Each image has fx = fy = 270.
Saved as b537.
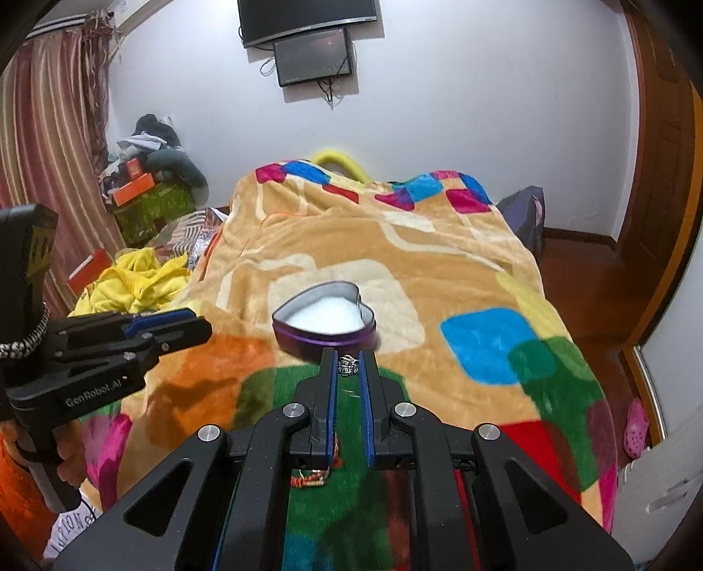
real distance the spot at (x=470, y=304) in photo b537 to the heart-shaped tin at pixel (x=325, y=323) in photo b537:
16.1 centimeters.
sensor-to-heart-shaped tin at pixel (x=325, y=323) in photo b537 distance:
26.8 centimeters.
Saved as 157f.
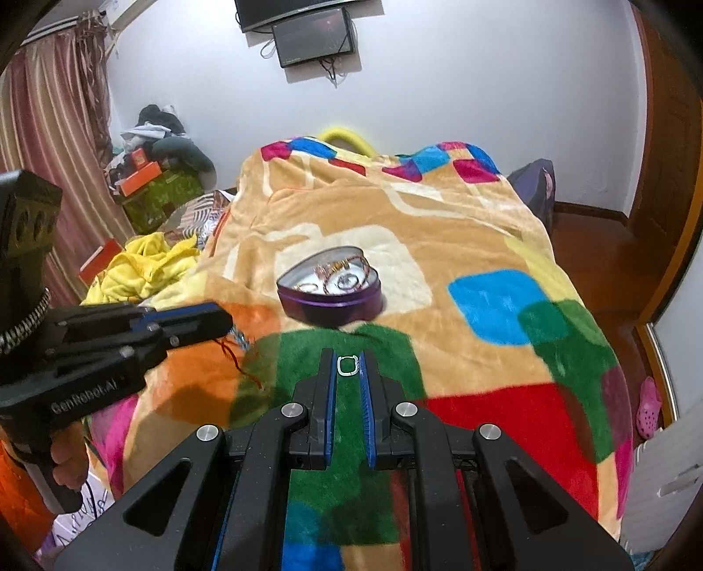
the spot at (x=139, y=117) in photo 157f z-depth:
123.8 centimeters.
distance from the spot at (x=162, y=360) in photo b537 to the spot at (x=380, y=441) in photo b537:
23.8 centimeters.
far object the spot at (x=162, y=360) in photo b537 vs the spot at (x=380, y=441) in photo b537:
The spot at (x=162, y=360) in photo b537.
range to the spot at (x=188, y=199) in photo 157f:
154.6 centimeters.
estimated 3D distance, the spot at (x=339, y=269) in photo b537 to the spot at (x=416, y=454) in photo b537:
31.4 centimeters.
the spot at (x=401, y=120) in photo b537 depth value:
120.1 centimeters.
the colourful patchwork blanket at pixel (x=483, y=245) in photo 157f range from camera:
29.4 centimeters.
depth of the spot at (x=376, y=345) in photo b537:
25.7 centimeters.
